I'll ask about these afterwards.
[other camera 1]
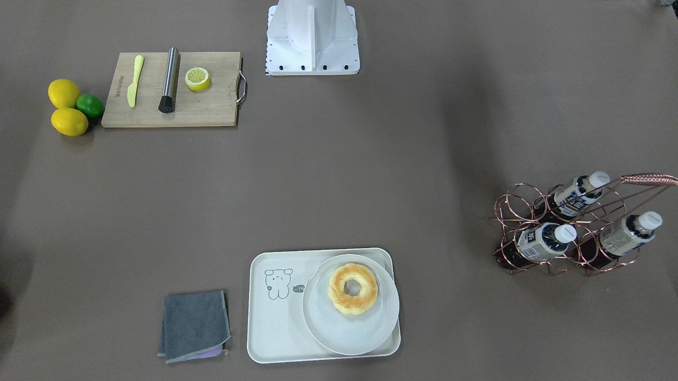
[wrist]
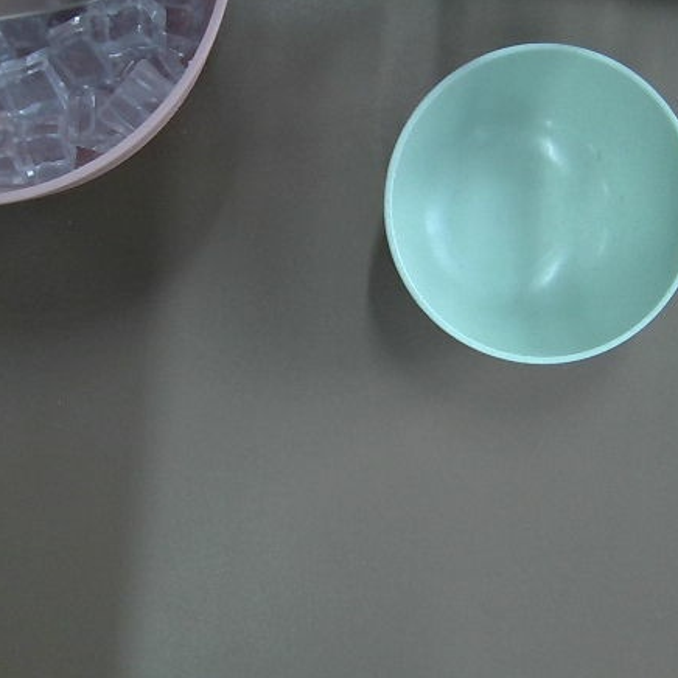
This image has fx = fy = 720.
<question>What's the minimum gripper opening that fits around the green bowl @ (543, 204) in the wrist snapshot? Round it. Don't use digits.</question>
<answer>Fourteen centimetres</answer>
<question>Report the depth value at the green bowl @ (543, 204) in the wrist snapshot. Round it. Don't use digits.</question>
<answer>Thirty-five centimetres</answer>
